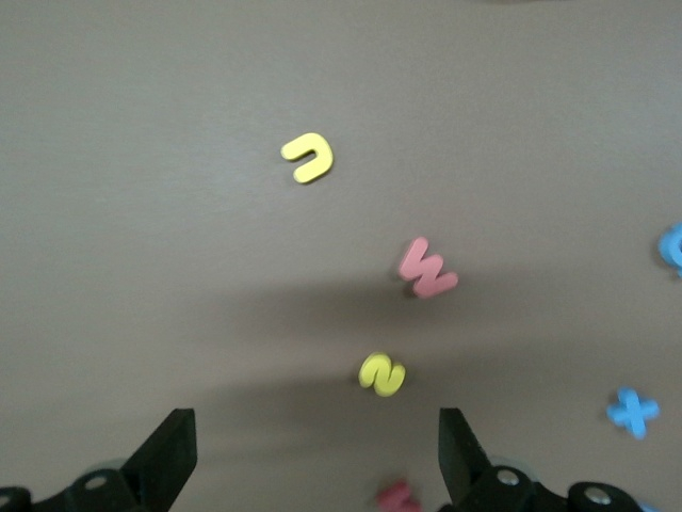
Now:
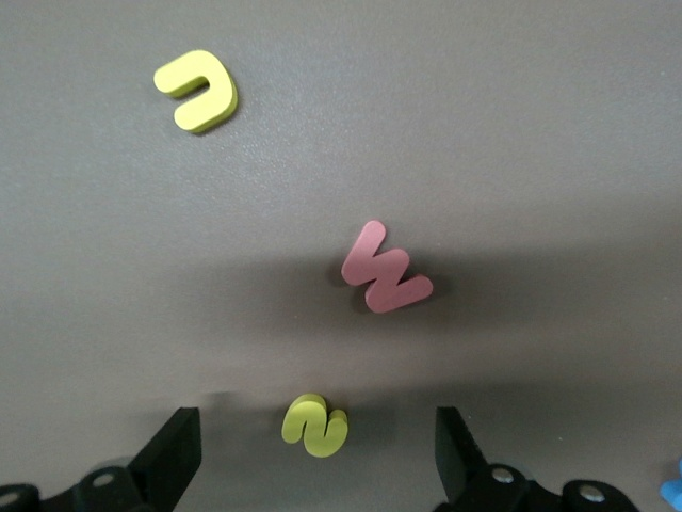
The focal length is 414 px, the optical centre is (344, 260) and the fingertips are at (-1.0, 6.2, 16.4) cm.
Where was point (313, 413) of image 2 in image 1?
[382, 363]
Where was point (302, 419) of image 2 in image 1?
[374, 368]
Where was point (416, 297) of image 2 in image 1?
[447, 286]
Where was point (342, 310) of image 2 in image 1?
[397, 297]
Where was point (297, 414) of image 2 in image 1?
[371, 365]
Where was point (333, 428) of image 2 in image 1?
[394, 374]
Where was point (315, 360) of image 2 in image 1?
[381, 330]
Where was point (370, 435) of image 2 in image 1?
[418, 379]
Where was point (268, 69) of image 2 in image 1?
[352, 142]
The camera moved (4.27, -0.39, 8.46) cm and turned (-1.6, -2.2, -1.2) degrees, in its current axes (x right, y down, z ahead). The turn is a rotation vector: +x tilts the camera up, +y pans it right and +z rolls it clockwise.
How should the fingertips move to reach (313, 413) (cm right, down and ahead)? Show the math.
In image 1: (382, 363)
Lens distortion: small
Corrected for the turn = (382, 363) rotated by (1.6, 2.2, 1.2) degrees = (396, 352)
Parallax in x = 396 - 313 = 83 px
Pixels from centre = 396 - 344 = 52 px
Depth = (focal length × move right - pixels from centre × move ahead) / parallax = (414 × 4.27 - 52 × 8.46) / 83 = (1767.78 - 439.92) / 83 = 1327.86 / 83 = 16.0 cm
Right of the camera = (x - centre x) × depth / focal length = (313 - 344) × 16.0 / 414 = -1.2 cm
Down from the camera = (y - centre y) × depth / focal length = (413 - 260) × 16.0 / 414 = 5.9 cm
Offset = (right, down, depth) - fingertips = (-1.2, 5.9, 16.0) - (-1.0, 6.2, 16.4) = (-0.2, -0.3, -0.4) cm
If I closed now, would that point be between the fingertips? yes
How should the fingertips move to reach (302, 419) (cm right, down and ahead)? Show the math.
In image 1: (374, 368)
Lens distortion: small
Corrected for the turn = (374, 368) rotated by (1.6, 2.2, 1.2) degrees = (388, 357)
Parallax in x = 388 - 302 = 86 px
Pixels from centre = 388 - 344 = 44 px
Depth = (focal length × move right - pixels from centre × move ahead) / parallax = (414 × 4.27 - 44 × 8.46) / 86 = (1767.78 - 372.24) / 86 = 1395.54 / 86 = 16.2 cm
Right of the camera = (x - centre x) × depth / focal length = (302 - 344) × 16.2 / 414 = -1.6 cm
Down from the camera = (y - centre y) × depth / focal length = (419 - 260) × 16.2 / 414 = 6.2 cm
Offset = (right, down, depth) - fingertips = (-1.6, 6.2, 16.2) - (-1.0, 6.2, 16.4) = (-0.6, 0.0, -0.2) cm
If I closed now, would that point be between the fingertips? yes
